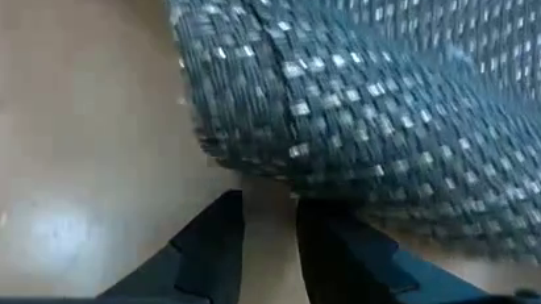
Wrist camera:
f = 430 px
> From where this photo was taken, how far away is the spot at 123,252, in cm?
10.9 cm
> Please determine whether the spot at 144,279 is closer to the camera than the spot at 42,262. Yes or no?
yes
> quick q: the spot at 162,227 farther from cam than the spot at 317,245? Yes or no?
yes
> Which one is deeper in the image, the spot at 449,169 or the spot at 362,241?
the spot at 449,169
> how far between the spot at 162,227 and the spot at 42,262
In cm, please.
3.1 cm
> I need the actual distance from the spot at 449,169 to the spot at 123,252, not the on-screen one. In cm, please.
8.3 cm
